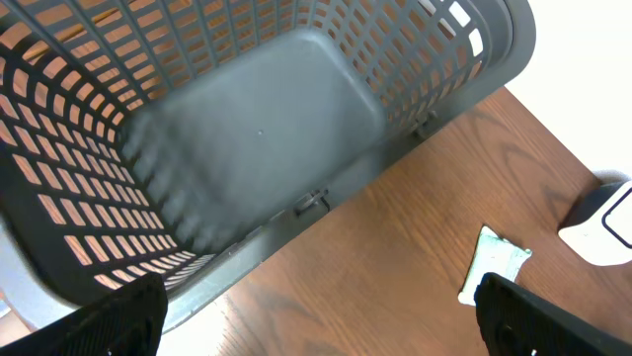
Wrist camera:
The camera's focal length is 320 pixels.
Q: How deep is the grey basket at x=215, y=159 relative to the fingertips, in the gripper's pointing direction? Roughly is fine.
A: About 37 centimeters.
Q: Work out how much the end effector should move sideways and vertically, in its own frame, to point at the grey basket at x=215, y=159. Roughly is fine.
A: You'd move 15 centimeters left and 11 centimeters down.
